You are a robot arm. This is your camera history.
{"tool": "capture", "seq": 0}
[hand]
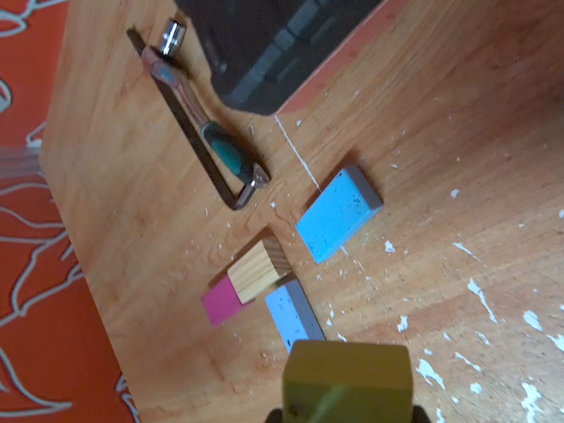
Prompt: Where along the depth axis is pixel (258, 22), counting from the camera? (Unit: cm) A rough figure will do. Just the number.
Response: 17

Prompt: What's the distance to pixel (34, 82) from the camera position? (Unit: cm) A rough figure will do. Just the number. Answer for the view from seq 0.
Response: 61

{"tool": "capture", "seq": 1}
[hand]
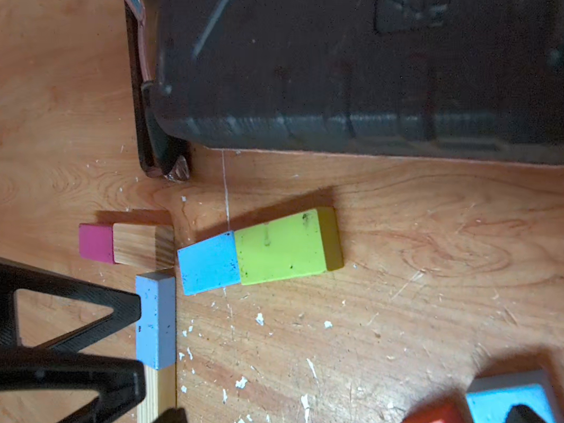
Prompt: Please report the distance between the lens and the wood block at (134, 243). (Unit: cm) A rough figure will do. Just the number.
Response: 29

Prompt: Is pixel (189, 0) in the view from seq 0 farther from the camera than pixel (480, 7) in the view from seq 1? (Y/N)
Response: Y

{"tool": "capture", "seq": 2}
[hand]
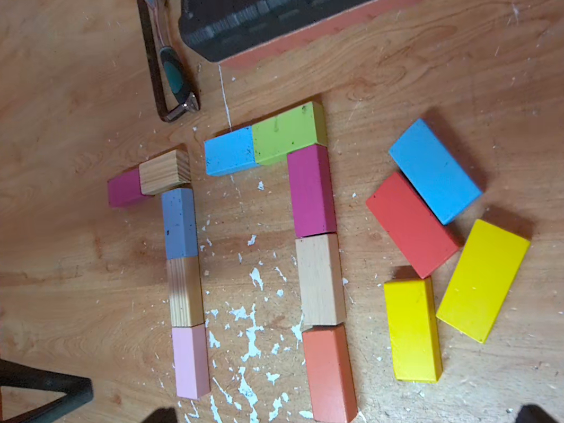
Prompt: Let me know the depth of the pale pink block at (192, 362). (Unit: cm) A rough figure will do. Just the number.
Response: 34

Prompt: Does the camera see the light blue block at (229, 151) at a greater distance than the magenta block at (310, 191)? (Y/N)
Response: Y

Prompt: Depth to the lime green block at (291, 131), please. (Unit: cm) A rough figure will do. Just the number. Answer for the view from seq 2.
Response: 27

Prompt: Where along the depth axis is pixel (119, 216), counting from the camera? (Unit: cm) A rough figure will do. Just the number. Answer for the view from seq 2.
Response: 45

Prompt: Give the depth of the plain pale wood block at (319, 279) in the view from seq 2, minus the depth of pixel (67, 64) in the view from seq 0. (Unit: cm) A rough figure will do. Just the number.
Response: -27

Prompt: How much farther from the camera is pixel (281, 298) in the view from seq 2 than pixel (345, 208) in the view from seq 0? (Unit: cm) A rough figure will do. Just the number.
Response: 9

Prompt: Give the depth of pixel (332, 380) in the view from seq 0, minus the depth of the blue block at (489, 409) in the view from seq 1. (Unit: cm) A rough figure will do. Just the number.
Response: -4

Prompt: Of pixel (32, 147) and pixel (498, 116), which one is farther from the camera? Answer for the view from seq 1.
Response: pixel (32, 147)

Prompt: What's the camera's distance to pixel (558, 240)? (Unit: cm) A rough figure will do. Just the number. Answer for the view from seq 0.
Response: 13

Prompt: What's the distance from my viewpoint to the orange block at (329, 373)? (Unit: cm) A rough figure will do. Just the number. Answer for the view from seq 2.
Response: 25

